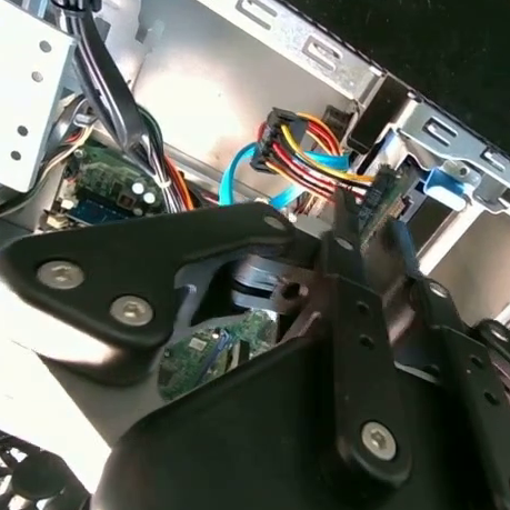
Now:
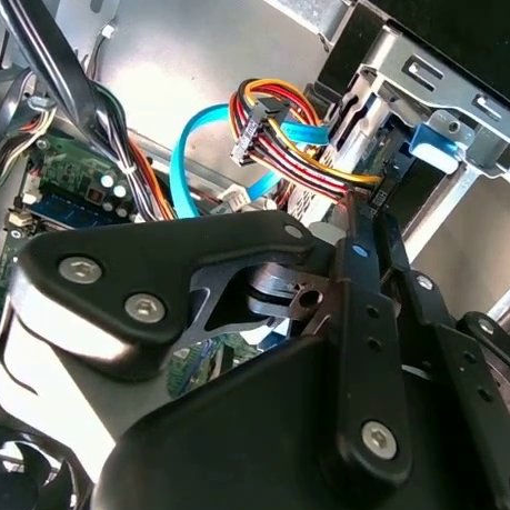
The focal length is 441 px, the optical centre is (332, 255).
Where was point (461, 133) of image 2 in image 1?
[470, 177]
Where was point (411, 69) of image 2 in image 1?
[430, 128]
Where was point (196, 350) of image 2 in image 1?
[212, 343]
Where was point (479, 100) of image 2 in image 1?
[486, 154]
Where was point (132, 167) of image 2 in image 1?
[168, 181]
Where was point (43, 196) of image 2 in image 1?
[80, 201]
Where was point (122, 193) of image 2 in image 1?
[152, 200]
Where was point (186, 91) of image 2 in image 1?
[212, 106]
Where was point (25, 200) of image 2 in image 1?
[63, 205]
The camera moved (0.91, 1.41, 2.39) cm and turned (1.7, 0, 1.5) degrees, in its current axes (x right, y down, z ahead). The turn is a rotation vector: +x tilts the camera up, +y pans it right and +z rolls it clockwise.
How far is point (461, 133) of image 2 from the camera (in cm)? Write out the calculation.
Match in image 1: (470, 177)
Lens distortion: small
Corrected for the turn = (470, 177) rotated by (-1.7, 0, -1.5) degrees = (467, 187)
Parallax in y = 187 − 133 = 54 px
Pixels from centre = 187 − 255 = -68 px
Depth = (focal length × move down − pixels from centre × move ahead) ÷ parallax = (441 × 1.41 − (-68) × 2.39) ÷ 54 = (621.81 − (-162.52)) ÷ 54 = 784.33 ÷ 54 = 14.5 cm
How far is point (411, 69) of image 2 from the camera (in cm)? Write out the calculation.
Match in image 1: (430, 128)
Lens distortion: small
Corrected for the turn = (430, 128) rotated by (-1.7, 0, -1.5) degrees = (426, 140)
Parallax in y = 140 − 69 = 71 px
Pixels from centre = 140 − 255 = -115 px
Depth = (focal length × move down − pixels from centre × move ahead) ÷ parallax = (441 × 1.41 − (-115) × 2.39) ÷ 71 = (621.81 − (-274.85)) ÷ 71 = 896.66 ÷ 71 = 12.6 cm
